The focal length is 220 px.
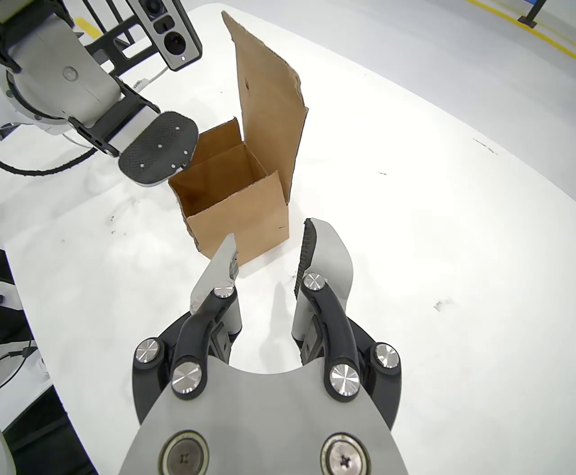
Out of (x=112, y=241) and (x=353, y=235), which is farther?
(x=112, y=241)

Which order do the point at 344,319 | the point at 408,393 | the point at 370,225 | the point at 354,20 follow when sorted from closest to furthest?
the point at 344,319
the point at 408,393
the point at 370,225
the point at 354,20

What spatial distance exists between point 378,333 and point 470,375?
89 mm

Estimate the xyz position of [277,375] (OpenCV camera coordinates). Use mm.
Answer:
(0, 40, 61)

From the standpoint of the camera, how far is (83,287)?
25.4 centimetres

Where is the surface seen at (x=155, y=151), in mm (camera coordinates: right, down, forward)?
(-83, -55, 149)

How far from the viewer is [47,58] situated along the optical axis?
0.116 metres

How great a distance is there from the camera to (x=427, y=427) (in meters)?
0.175

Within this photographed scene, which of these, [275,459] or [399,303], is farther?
[399,303]

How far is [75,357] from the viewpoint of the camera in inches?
8.93

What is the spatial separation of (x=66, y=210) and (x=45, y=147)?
0.157 m

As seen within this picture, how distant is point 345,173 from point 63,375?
0.388m

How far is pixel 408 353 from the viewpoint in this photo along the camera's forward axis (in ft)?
0.649

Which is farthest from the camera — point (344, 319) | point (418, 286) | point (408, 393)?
point (418, 286)

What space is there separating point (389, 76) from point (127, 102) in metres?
1.530

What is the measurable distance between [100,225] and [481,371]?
44.9 cm

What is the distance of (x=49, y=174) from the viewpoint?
0.325 meters

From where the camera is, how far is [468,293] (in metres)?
0.210

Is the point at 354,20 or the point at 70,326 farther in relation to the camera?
the point at 354,20

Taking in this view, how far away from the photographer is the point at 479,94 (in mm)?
1105

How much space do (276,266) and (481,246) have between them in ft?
0.736

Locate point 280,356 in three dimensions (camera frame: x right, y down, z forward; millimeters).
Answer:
(3, 118, 208)

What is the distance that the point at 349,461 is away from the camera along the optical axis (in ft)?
0.149
